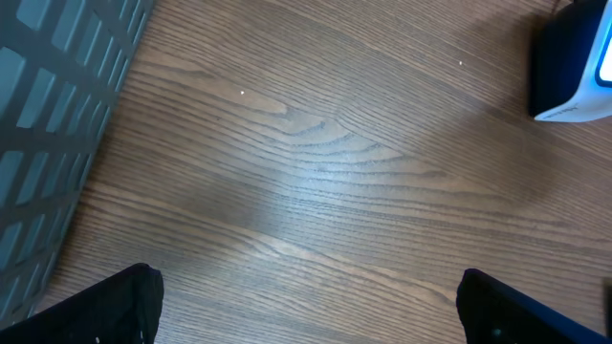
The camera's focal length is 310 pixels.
Q: For a straight-on approach to the grey basket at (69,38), what lateral and vertical repositioning does the gripper need first, in inches? Number only. Positive means right and up.
A: [-4.1, 2.6]
Q: Could you estimate how far the grey basket is from the camera, in inches? Number only.
A: 5.3
